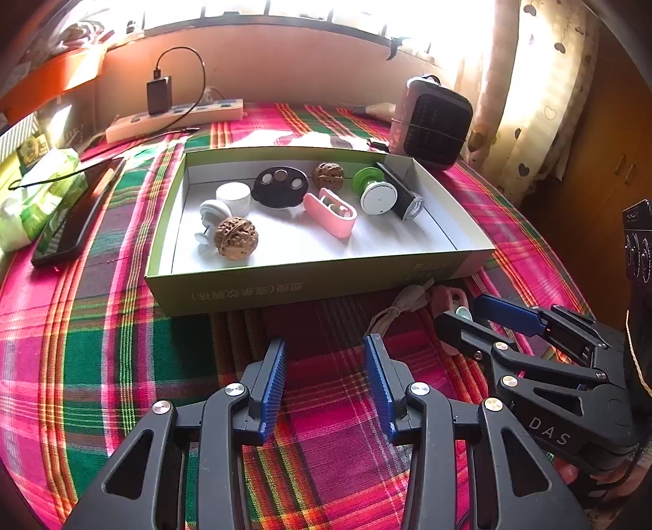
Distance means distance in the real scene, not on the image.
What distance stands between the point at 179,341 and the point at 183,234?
0.082m

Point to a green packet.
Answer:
(37, 196)

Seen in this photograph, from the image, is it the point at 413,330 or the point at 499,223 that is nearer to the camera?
the point at 413,330

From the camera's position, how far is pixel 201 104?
31.6 centimetres

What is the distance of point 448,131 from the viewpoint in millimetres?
279

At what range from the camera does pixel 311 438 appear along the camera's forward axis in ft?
0.335

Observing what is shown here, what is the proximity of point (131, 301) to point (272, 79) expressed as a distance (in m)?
0.528

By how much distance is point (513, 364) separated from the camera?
8.4 centimetres

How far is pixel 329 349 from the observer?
0.440 ft

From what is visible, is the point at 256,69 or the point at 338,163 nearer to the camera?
the point at 338,163

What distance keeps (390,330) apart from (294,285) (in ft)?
0.218

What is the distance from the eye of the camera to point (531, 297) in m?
0.204

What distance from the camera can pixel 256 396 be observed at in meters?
0.075

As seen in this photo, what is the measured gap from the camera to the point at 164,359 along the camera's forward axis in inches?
4.31

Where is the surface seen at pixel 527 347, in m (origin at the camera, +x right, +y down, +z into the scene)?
(0.175, 0.061, 0.160)

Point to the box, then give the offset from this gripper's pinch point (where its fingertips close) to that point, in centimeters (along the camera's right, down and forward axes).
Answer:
(326,281), offset (0.1, -3.3, 0.4)

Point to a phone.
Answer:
[77, 212]

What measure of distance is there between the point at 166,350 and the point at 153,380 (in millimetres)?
19

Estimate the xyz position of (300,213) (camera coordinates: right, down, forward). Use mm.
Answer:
(-20, -51, 199)

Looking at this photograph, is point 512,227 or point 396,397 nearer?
point 396,397

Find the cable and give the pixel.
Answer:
(401,303)
